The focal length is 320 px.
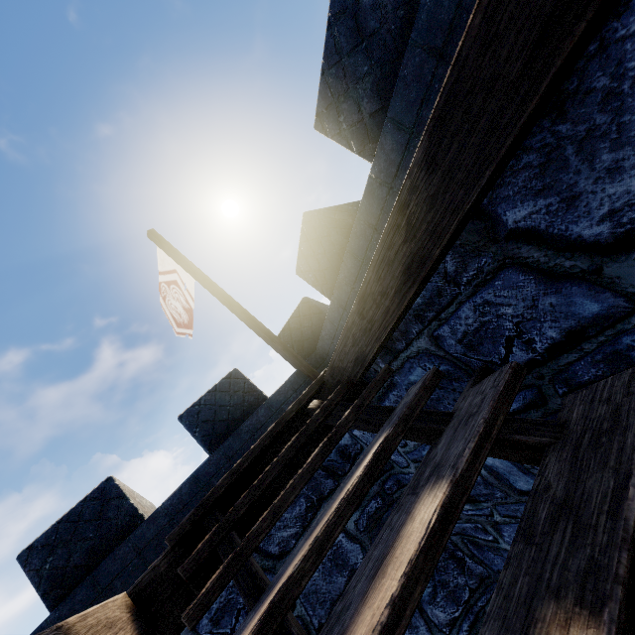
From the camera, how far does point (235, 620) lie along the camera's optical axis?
3.02 meters

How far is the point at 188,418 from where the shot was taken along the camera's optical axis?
560cm

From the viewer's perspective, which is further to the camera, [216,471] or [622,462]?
[216,471]

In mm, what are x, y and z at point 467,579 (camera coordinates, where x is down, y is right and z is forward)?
(2796, 1602, 3383)

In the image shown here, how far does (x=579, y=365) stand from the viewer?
4.43 ft

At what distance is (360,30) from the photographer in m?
2.70

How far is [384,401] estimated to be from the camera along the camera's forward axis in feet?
8.71

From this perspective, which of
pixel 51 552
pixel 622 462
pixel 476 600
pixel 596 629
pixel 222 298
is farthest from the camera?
pixel 222 298

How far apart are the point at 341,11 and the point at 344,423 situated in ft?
10.9

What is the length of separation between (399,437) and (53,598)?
569 centimetres

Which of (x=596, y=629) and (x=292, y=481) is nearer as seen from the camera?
(x=596, y=629)

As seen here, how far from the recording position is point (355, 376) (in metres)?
2.02

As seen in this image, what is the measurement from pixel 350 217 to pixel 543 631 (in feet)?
14.8

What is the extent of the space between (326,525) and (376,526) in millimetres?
3027

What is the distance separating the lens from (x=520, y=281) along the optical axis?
1301 millimetres

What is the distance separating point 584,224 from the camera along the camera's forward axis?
1048 mm

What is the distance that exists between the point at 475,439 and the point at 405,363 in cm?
112

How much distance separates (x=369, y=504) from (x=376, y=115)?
4.16 m

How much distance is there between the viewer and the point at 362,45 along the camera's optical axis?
276 centimetres

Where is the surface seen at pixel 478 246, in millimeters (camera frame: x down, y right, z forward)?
(-297, 675, 1329)

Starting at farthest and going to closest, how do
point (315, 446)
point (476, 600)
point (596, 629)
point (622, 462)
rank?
point (476, 600) → point (315, 446) → point (622, 462) → point (596, 629)

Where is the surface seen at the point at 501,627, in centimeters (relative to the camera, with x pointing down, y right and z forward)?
(71, 42, 73)

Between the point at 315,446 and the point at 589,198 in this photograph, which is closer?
the point at 589,198
